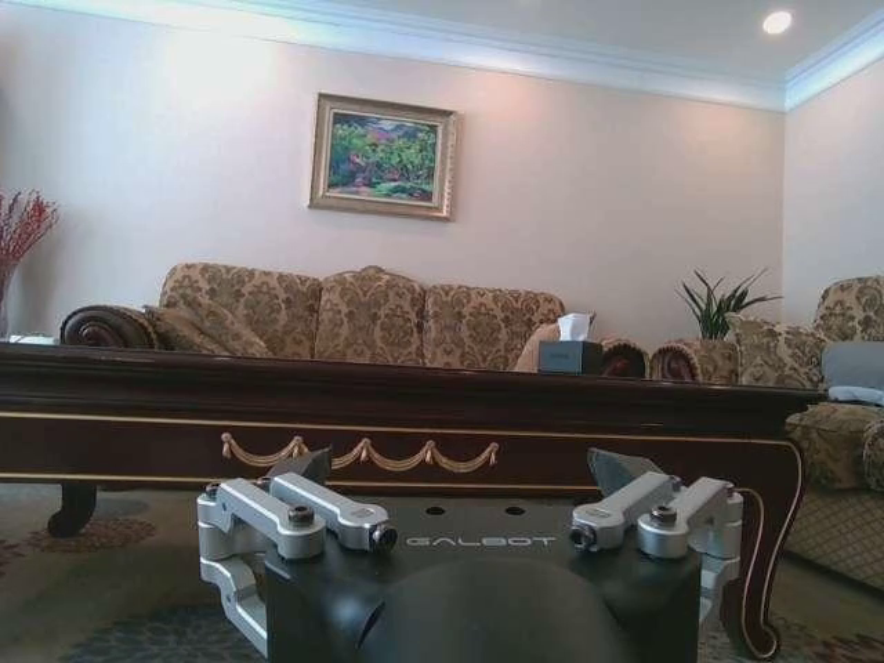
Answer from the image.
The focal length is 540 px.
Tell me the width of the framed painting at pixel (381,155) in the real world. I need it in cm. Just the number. 78.4
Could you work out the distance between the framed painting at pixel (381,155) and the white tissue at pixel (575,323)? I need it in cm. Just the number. 207.9
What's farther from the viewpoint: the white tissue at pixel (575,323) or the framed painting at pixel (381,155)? framed painting
